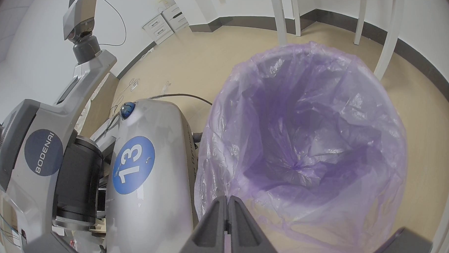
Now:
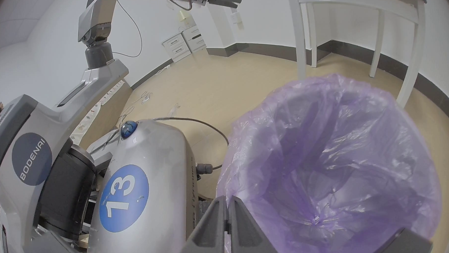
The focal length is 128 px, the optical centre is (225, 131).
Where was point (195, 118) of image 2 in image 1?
[186, 93]
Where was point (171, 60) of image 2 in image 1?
[154, 43]
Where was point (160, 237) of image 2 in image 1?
[168, 188]
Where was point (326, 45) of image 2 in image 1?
[311, 14]
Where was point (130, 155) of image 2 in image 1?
[133, 130]
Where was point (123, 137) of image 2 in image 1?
[124, 117]
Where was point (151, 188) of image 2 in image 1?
[156, 151]
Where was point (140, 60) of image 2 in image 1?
[122, 48]
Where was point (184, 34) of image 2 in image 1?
[164, 14]
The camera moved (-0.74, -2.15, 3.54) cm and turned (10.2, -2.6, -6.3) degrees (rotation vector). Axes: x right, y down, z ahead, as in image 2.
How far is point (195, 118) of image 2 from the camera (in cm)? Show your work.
Match in image 1: (186, 93)
Lens distortion: small
Corrected for the turn = (186, 93) rotated by (-10.2, 2.6, 6.3) degrees = (197, 114)
Disparity in y = 114 − 118 = -4 px, too small to triangulate
Depth by eye ≈ 64.7 cm
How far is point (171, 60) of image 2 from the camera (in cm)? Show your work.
Match in image 1: (154, 43)
Lens distortion: too large to triangulate
Depth by eye ≈ 218.3 cm
